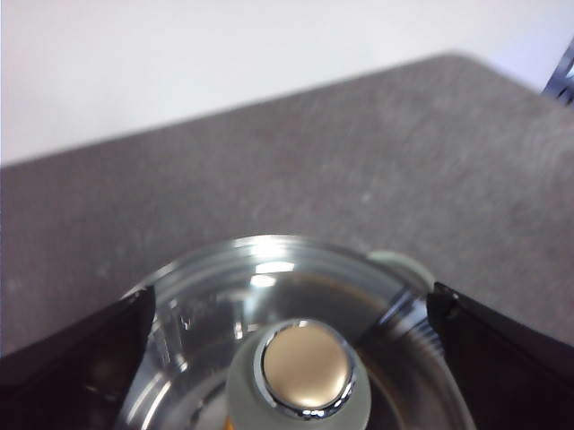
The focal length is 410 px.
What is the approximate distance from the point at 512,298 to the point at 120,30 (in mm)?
560

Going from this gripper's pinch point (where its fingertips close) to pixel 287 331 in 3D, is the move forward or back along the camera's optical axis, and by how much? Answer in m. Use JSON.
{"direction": "forward", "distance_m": 0.062}

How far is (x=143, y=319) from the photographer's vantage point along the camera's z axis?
11.9 centimetres

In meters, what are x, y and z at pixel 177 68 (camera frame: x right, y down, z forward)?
(-0.165, -0.209, 0.579)

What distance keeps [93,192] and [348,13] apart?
0.497 meters

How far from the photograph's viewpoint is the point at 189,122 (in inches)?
24.94

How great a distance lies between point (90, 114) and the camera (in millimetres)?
554

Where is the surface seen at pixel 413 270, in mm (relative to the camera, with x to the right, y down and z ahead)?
(94, 43, 319)

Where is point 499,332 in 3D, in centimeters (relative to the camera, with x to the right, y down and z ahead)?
(4.8, 2.8, 9.6)

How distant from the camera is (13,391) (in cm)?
7.2

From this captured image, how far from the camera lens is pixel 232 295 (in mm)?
299

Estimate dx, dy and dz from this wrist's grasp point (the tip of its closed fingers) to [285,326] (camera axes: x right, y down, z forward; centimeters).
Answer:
(-0.4, 2.7, 6.4)

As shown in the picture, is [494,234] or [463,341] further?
[494,234]

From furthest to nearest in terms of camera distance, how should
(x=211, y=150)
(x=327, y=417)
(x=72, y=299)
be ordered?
(x=211, y=150) > (x=72, y=299) > (x=327, y=417)

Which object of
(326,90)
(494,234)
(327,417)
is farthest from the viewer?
(326,90)

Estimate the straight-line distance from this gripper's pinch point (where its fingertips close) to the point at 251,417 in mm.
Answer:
90

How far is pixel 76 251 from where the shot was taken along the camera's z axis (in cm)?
44.5

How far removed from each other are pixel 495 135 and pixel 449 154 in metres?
0.115

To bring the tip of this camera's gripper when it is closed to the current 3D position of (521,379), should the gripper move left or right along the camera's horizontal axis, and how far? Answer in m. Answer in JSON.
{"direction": "right", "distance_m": 0.050}

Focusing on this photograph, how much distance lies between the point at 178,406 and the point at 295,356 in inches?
5.90

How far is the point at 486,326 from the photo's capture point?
0.329ft

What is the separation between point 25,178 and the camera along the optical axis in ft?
1.694

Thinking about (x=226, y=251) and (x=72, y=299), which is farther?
(x=72, y=299)

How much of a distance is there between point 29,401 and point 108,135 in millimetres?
577

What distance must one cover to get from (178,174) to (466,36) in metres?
0.757

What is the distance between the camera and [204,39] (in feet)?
1.884

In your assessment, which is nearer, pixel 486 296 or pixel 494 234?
pixel 486 296
